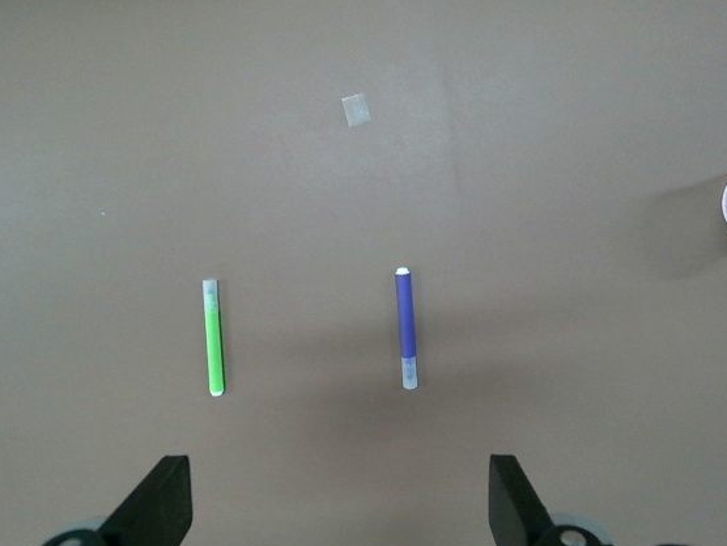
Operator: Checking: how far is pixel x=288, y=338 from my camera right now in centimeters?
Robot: About 56.6 cm.
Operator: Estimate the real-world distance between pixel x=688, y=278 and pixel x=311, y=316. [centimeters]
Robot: About 39.9 cm.
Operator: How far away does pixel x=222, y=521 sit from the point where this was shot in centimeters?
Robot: About 60.1 cm.
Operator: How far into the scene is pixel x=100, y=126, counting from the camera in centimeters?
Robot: About 55.7 cm.
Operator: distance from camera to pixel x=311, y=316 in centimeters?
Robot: About 56.0 cm.
